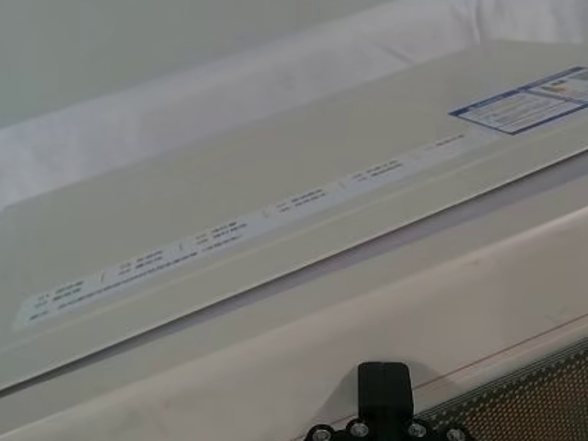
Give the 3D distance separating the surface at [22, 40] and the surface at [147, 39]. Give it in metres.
My estimate is 0.144 m.
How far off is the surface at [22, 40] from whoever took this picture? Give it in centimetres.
Somewhere near 68.4 cm.
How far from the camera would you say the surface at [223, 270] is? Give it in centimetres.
Somewhere near 20.8 cm.
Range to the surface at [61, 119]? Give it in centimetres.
It's roughly 49.0 cm from the lens.
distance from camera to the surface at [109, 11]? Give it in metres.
The depth is 0.691 m.
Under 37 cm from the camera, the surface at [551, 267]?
Yes
